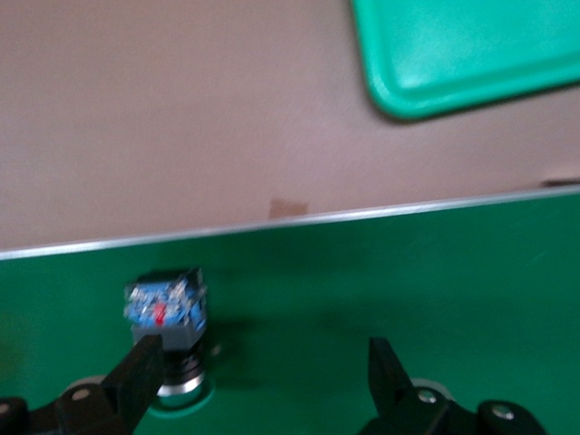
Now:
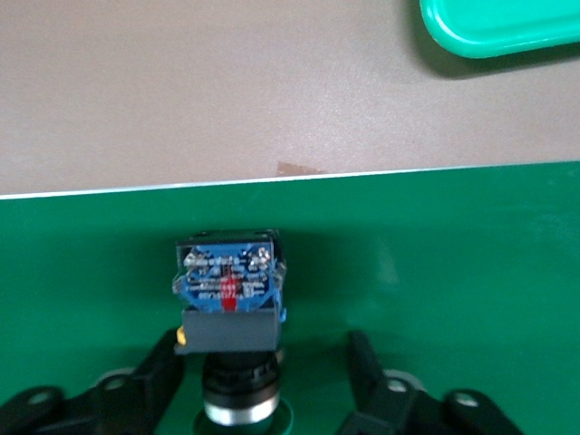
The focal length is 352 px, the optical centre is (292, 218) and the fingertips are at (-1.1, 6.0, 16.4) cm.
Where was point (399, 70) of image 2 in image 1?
[360, 122]
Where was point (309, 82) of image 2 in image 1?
[290, 135]
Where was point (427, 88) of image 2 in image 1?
[383, 134]
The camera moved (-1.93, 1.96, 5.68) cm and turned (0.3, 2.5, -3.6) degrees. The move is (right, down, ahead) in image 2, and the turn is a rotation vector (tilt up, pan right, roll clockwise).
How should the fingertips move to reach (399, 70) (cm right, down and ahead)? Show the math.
Same point in image 1: (360, 122)
Lens distortion: small
Corrected for the turn = (360, 122) rotated by (-0.3, -2.5, 3.6) degrees = (350, 129)
Parallax in y = 129 − 70 = 59 px
Pixels from centre = 129 − 218 = -89 px
Depth = (focal length × move down − pixels from centre × move ahead) ÷ parallax = (352 × 1.96 − (-89) × 5.68) ÷ 59 = (689.92 − (-505.52)) ÷ 59 = 1195.44 ÷ 59 = 20.3 cm
Right of the camera ≈ 6.2 cm
Down from the camera ≈ -8.7 cm
From the fingertips = (right, down, depth) − fingertips = (6.2, -8.7, 20.3) − (-1.1, 6.0, 16.4) = (7.3, -14.7, 3.9) cm
Between the fingers? no
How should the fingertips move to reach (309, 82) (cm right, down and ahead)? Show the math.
Same point in image 1: (290, 135)
Lens distortion: small
Corrected for the turn = (290, 135) rotated by (-0.3, -2.5, 3.6) degrees = (280, 136)
Parallax in y = 136 − 82 = 54 px
Pixels from centre = 136 − 218 = -82 px
Depth = (focal length × move down − pixels from centre × move ahead) ÷ parallax = (352 × 1.96 − (-82) × 5.68) ÷ 54 = (689.92 − (-465.76)) ÷ 54 = 1155.68 ÷ 54 = 21.4 cm
Right of the camera = (x − centre x) × depth ÷ focal length = (309 − 292) × 21.4 ÷ 352 = 1.0 cm
Down from the camera = (y − centre y) × depth ÷ focal length = (82 − 218) × 21.4 ÷ 352 = -8.3 cm
From the fingertips = (right, down, depth) − fingertips = (1.0, -8.3, 21.4) − (-1.1, 6.0, 16.4) = (2.1, -14.3, 5.0) cm
Between the fingers? no
